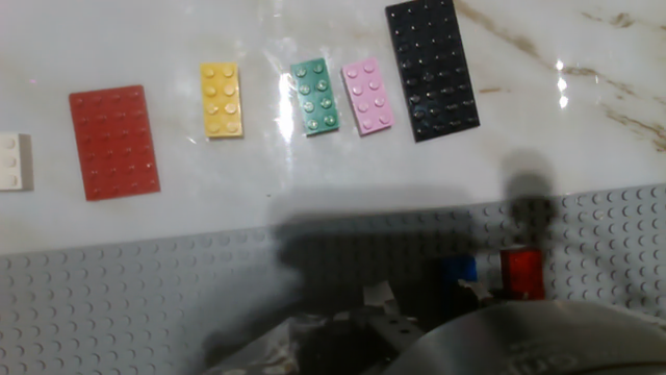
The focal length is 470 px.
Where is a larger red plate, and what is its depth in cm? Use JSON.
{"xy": [114, 143], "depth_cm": 21.1}
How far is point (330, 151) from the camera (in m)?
0.224
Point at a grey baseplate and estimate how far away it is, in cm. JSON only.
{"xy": [125, 303], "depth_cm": 21.6}
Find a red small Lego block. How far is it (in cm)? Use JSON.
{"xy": [520, 269], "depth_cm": 22.5}
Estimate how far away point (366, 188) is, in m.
0.226
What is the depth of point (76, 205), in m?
0.213
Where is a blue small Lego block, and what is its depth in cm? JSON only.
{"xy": [458, 269], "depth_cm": 22.2}
